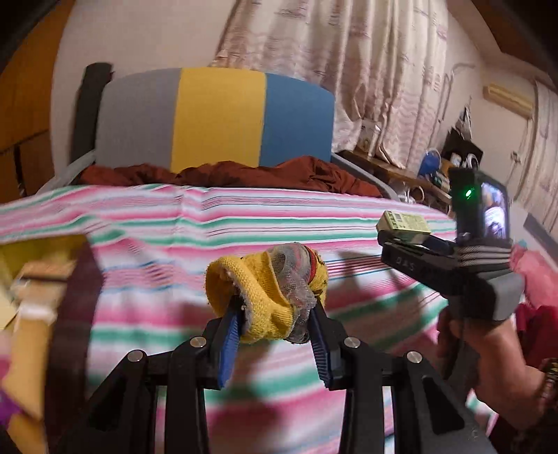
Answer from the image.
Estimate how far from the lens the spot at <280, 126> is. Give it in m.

Approximately 0.872 m

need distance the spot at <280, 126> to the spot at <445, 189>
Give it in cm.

Approximately 150.8 cm

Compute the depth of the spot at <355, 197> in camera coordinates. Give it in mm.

Approximately 516 mm

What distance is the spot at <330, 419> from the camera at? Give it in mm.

Approximately 115 mm

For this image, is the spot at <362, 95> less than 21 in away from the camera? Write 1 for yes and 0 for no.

0

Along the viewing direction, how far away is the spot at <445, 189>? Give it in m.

Approximately 1.345 m

